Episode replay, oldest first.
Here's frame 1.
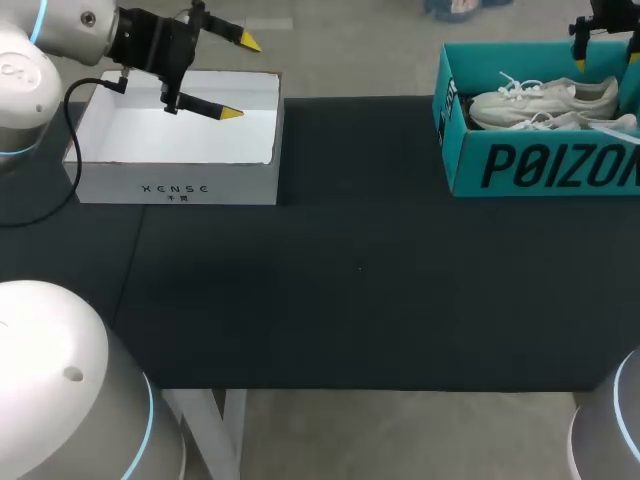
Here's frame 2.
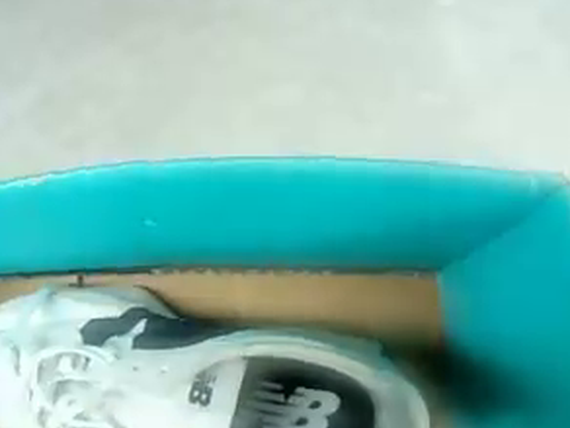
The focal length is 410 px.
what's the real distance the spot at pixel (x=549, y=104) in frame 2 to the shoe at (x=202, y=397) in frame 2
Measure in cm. 164.6 centimetres
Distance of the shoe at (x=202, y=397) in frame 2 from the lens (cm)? 15.5 centimetres
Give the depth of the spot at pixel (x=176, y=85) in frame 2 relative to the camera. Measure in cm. 123.6 centimetres
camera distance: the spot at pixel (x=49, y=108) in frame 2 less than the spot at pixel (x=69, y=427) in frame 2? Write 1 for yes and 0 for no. 0
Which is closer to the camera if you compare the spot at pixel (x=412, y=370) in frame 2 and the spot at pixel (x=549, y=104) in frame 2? the spot at pixel (x=412, y=370) in frame 2
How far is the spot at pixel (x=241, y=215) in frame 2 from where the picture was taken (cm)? 16.6 centimetres
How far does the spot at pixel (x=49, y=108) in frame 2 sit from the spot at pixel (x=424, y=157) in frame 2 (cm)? 122.6 centimetres
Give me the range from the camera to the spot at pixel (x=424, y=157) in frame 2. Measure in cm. 119.2 centimetres
